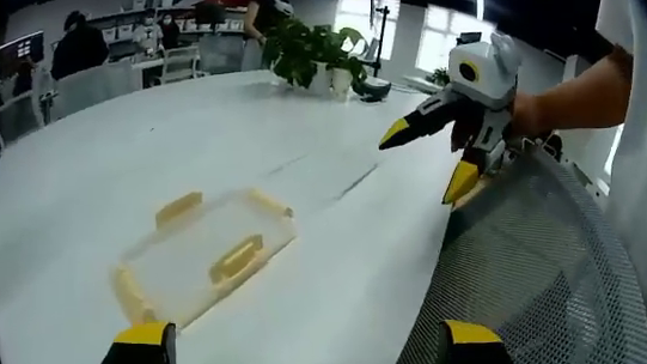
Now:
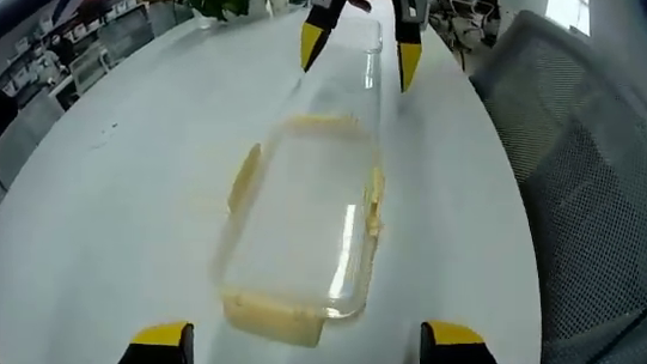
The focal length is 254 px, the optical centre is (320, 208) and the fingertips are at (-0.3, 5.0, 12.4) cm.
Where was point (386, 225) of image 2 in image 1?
[241, 290]
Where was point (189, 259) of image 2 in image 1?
[122, 238]
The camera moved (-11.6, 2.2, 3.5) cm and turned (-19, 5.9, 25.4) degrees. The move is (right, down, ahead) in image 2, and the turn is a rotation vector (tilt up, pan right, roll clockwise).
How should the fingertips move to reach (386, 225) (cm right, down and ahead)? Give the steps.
Same point in image 1: (241, 290)
Lens distortion: small
Without the rotation = (241, 290) rotated by (19, -5.9, -25.4) degrees = (242, 237)
Disparity in x = 242 - 386 = -144 px
Pixels from centre = 242 - 320 = -78 px
Depth = (focal length · move right - pixels from centre · move ahead) / disparity = (254 · (-11.6) - (-78) · 3.5) / (-144) = (-2946.4 - (-273)) / (-144) = -2673.4 / (-144) = 18.6 cm
Right of the camera ≈ 5.0 cm
Down from the camera ≈ 1.3 cm
Offset = (right, down, depth) - fingertips = (5.0, 1.3, 18.6) - (-0.3, 5.0, 12.4) = (5.3, -3.7, 6.2) cm
Is that point where the fingertips would close? no
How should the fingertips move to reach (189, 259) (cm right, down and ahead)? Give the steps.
Same point in image 1: (122, 238)
Lens distortion: too large to triangulate
Depth by eye ≈ 17.8 cm
Right of the camera ≈ -10.3 cm
Down from the camera ≈ 4.0 cm
Offset = (right, down, depth) - fingertips = (-10.3, 4.0, 17.8) - (-0.3, 5.0, 12.4) = (-10.0, -1.0, 5.4) cm
Is that point where the fingertips would close? no
